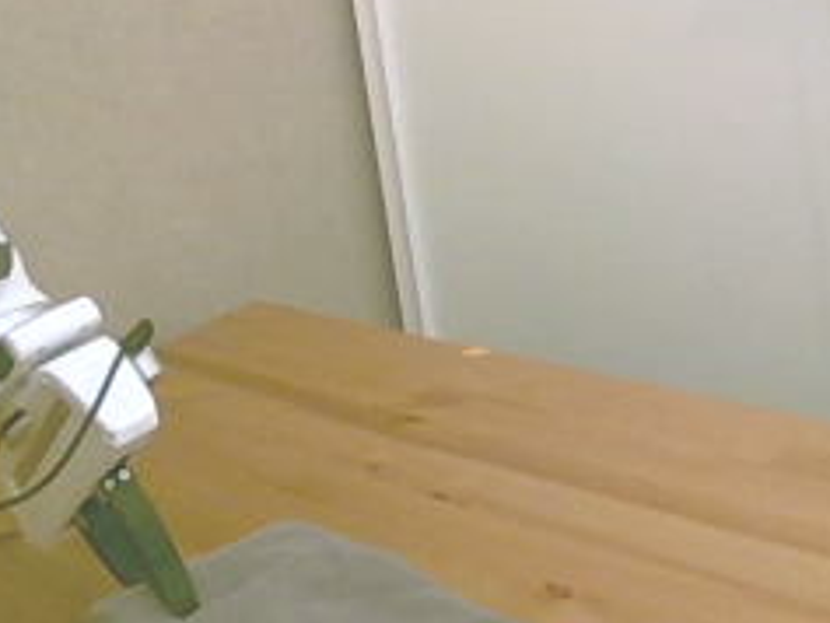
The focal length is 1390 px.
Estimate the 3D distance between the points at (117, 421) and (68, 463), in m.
0.077
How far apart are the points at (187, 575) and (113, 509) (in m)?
0.063
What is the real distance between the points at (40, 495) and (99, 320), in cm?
14.1
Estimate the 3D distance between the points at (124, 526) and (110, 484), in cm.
2.9
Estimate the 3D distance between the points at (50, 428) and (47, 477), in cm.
4.3
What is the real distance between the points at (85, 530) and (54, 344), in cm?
14.3
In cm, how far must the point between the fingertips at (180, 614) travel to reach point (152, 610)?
2.0
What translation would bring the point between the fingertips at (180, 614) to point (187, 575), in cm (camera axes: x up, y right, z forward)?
2.7, 0.6, -0.8
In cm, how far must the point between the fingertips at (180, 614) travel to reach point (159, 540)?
5.2
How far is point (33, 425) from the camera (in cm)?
90.5
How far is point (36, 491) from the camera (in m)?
0.935
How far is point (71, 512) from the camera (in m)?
0.927
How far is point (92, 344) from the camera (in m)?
0.867
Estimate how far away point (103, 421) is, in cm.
83.6
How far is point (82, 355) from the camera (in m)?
0.858
